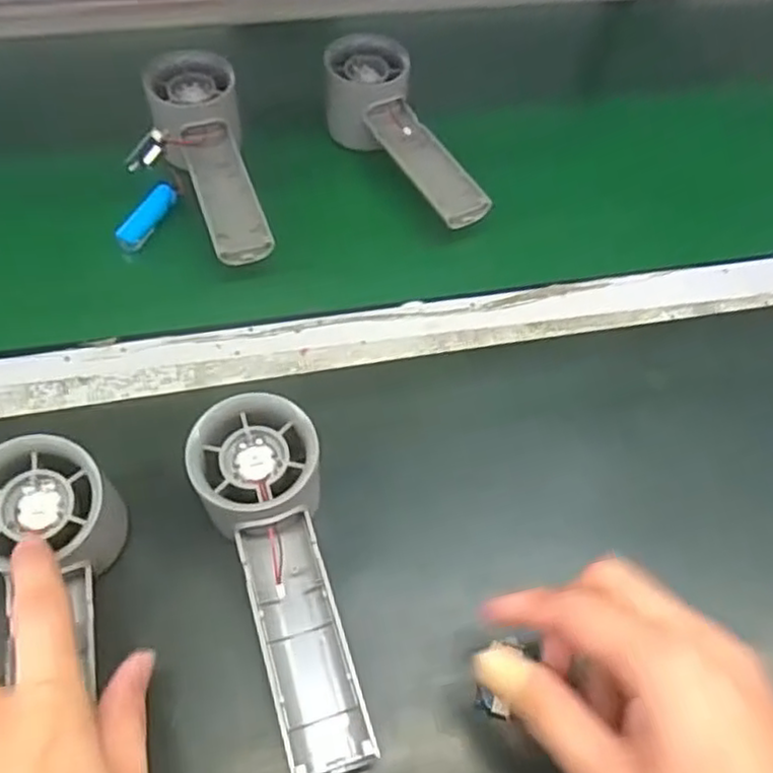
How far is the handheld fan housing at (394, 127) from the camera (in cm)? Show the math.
Opposite edges: (342, 36), (452, 229)
True size: about 14.8 cm
Size in the image = sqrt((452 - 342)^2 + (229 - 36)^2) = 222 px
Focal length: about 700 px
Distance from the camera = focal length * true size / size in the image = 700 * 14.8 / 222 = 46.7 cm
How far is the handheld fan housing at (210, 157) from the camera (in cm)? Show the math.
Opposite edges: (176, 51), (227, 266)
True size: about 14.1 cm
Size in the image = sqrt((227 - 176)^2 + (266 - 51)^2) = 221 px
Distance from the camera = focal length * true size / size in the image = 700 * 14.1 / 221 = 44.7 cm
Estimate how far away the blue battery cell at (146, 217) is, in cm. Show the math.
Opposite edges: (174, 186), (120, 247)
True size: about 5.1 cm
Size in the image = sqrt((174 - 120)^2 + (247 - 186)^2) = 81 px
Distance from the camera = focal length * true size / size in the image = 700 * 5.1 / 81 = 44.1 cm
